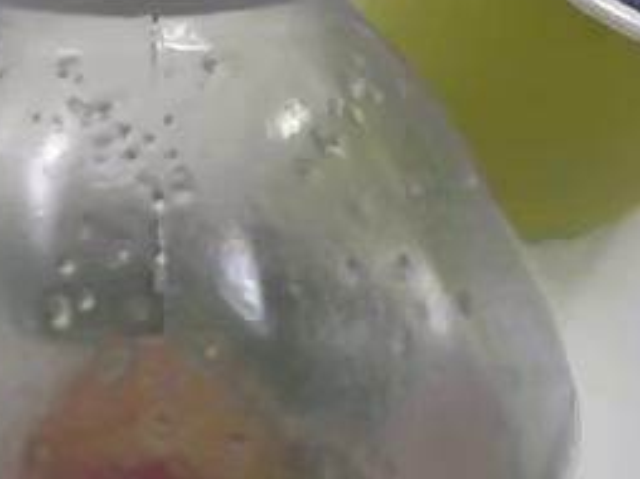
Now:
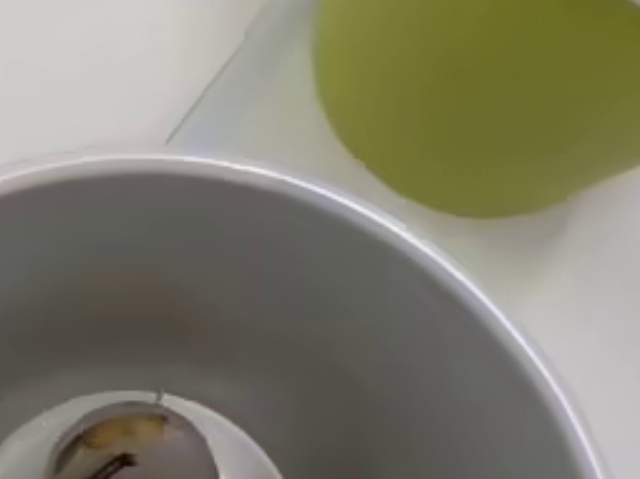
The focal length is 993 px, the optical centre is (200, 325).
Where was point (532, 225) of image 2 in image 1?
[568, 254]
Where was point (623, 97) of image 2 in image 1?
[633, 129]
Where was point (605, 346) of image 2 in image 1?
out of view
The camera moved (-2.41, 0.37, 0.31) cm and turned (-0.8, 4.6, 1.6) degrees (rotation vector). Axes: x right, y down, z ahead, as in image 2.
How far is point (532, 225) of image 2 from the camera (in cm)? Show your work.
Same point in image 1: (568, 254)
Lens distortion: small
With the camera's turn undone = (568, 254) rotated by (0.8, -4.6, -1.6) degrees = (478, 233)
Shift in x = 478 - 532 = -54 px
Pixels from centre = 478 - 200 = 278 px
Depth = (focal length · move right - pixels from centre · move ahead) / shift = (993 · (-2.41) - 278 · 0.31) / (-54) = (-2393.13 - 86.18) / (-54) = -2479.31 / (-54) = 45.9 cm
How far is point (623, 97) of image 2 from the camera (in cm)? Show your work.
Same point in image 1: (633, 129)
Lens distortion: small
With the camera's turn undone = (633, 129) rotated by (0.8, -4.6, -1.6) degrees = (537, 110)
Shift in x = 537 - 623 = -86 px
Pixels from centre = 537 - 200 = 337 px
Depth = (focal length · move right - pixels from centre · move ahead) / shift = (993 · (-2.41) - 337 · 0.31) / (-86) = (-2393.13 - 104.47) / (-86) = -2497.6 / (-86) = 29.0 cm
